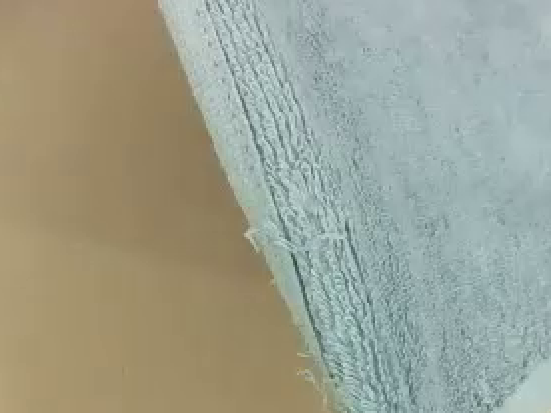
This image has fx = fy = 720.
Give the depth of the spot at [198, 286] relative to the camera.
27.6 cm
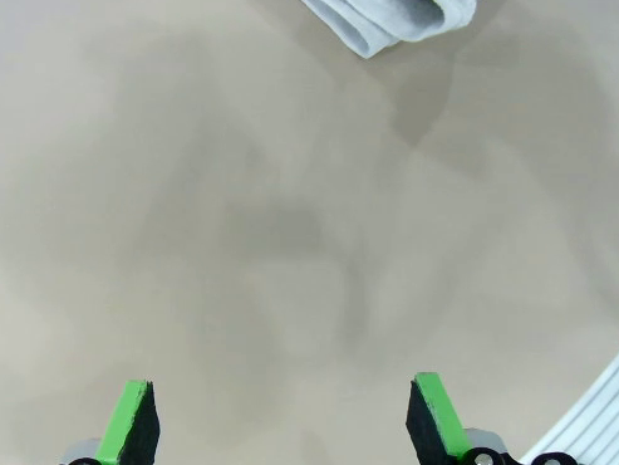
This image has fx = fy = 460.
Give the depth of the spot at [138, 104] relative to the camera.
26.4 cm
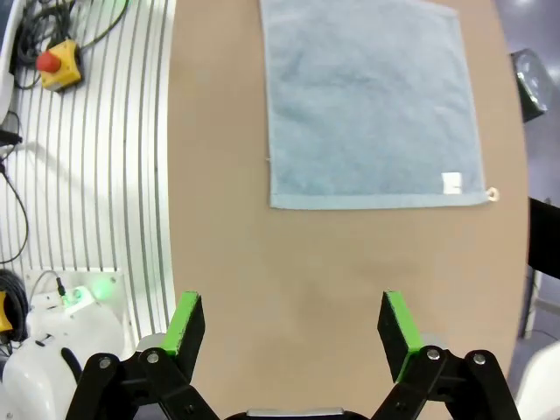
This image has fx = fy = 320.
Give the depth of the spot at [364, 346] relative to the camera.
42.6 cm
